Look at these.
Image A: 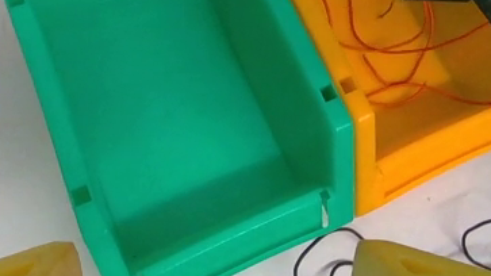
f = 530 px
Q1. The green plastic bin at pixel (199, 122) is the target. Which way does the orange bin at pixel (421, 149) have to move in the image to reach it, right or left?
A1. left

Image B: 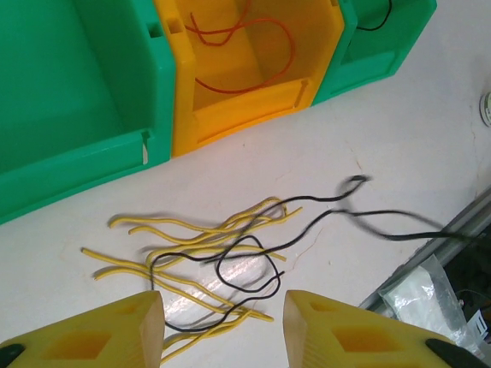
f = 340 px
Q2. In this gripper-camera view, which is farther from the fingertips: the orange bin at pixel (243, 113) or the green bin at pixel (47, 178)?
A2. the orange bin

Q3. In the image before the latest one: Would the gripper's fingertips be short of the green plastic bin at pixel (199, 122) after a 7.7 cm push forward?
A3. yes

